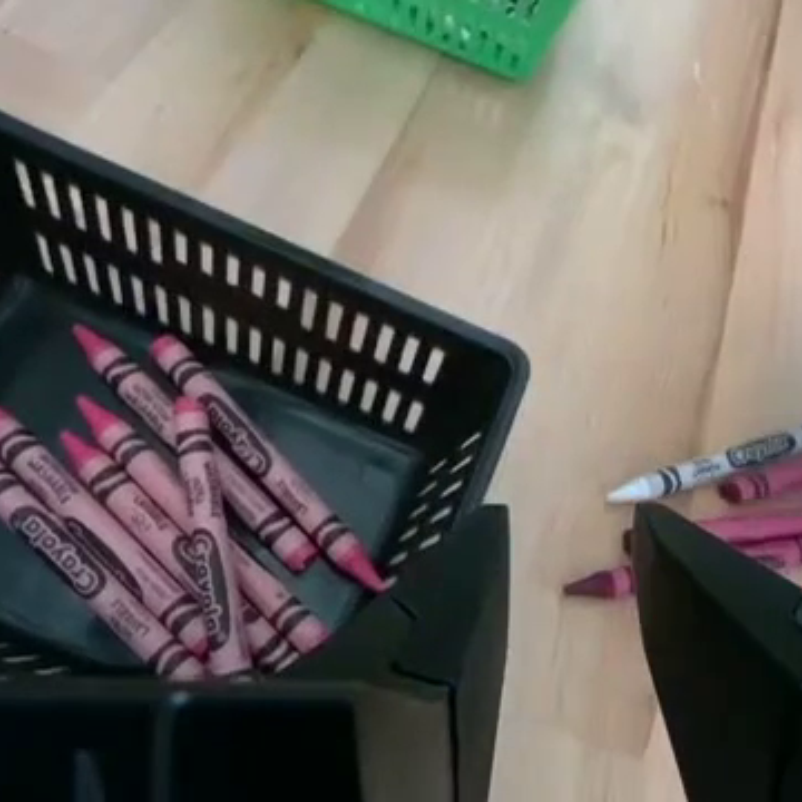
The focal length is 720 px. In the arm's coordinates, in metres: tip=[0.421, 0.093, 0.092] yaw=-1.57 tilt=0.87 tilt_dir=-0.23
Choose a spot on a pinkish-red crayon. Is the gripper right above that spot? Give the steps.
Pinkish-red crayon: at (16, 446)
Going straight down, the gripper lands at: (450, 640)
Gap right in the picture ≈ -0.113 m
Gap up in the picture ≈ 0.040 m
Picture right, in the arm's axes = (cos(yaw), sin(yaw)) = (cos(-1.57), sin(-1.57)) = (0.001, -1.000)
Picture up, in the arm's axes = (-sin(yaw), cos(yaw)) = (1.000, 0.001)
Move = gap right × picture right + gap up × picture up = -0.113 × (0.001, -1.000) + 0.040 × (1.000, 0.001) = (0.040, 0.113) m
Target = tip + move = (0.421, 0.093) + (0.040, 0.113) = (0.461, 0.206) m
Length of the move = √(0.040² + 0.113²) = 0.120 m
Lined up (within 0.02 m)? 0.120 ≥ 0.02, so no
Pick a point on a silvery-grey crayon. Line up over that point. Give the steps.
Silvery-grey crayon: at (774, 446)
Going straight down, the gripper lands at: (450, 640)
Gap right in the picture ≈ 0.108 m
Gap up in the picture ≈ 0.067 m
Picture right, in the arm's axes = (cos(yaw), sin(yaw)) = (cos(-1.57), sin(-1.57)) = (0.001, -1.000)
Picture up, in the arm's axes = (-sin(yaw), cos(yaw)) = (1.000, 0.001)
Move = gap right × picture right + gap up × picture up = 0.108 × (0.001, -1.000) + 0.067 × (1.000, 0.001) = (0.067, -0.108) m
Target = tip + move = (0.421, 0.093) + (0.067, -0.108) = (0.488, -0.015) m
Length of the move = √(0.067² + (-0.108)²) = 0.127 m
Lined up before moving (within 0.02 m)? 0.127 ≥ 0.02, so no
